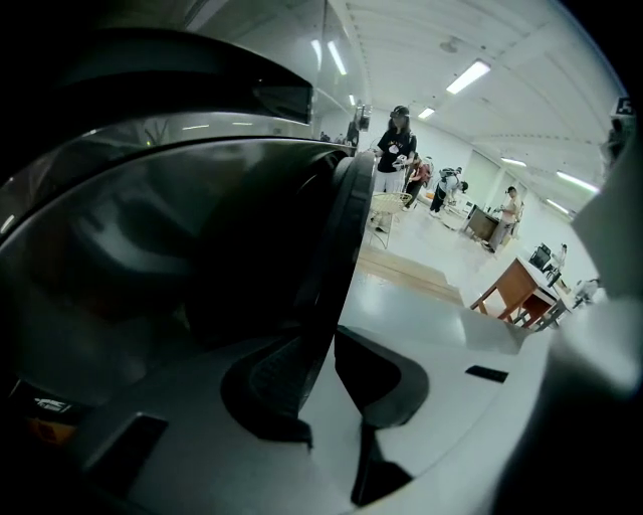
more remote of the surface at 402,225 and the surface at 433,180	the surface at 433,180
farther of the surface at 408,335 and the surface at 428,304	the surface at 428,304
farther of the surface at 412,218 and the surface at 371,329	the surface at 412,218
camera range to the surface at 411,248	1.97 m
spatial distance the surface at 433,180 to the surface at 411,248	3.15 m
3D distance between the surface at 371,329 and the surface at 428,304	0.51 m
